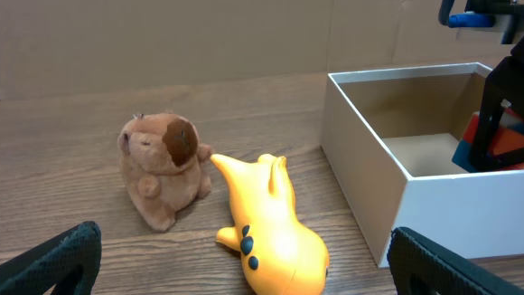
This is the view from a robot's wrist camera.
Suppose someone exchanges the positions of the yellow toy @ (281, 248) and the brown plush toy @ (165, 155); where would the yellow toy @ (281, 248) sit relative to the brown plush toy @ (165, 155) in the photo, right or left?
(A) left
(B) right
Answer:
A
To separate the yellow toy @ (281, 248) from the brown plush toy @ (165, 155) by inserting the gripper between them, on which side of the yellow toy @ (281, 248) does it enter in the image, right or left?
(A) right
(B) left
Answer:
B
